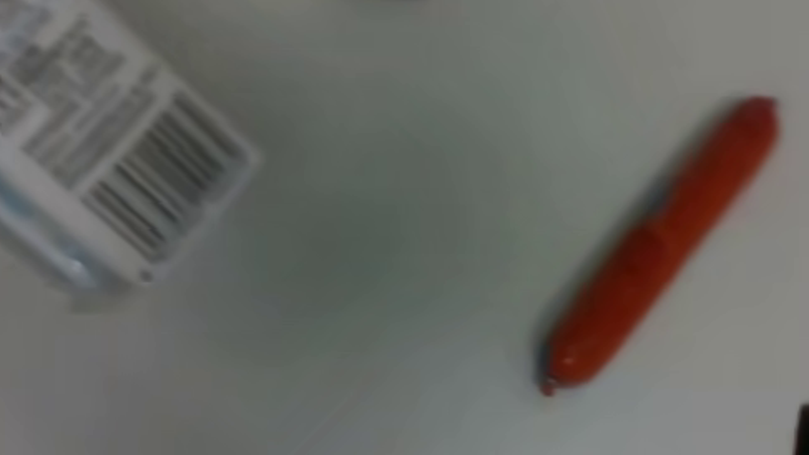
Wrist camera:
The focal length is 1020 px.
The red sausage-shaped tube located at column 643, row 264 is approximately 24 millimeters in width.
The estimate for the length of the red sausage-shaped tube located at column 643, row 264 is 166 millimeters.
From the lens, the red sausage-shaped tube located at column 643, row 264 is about 412 millimeters away.
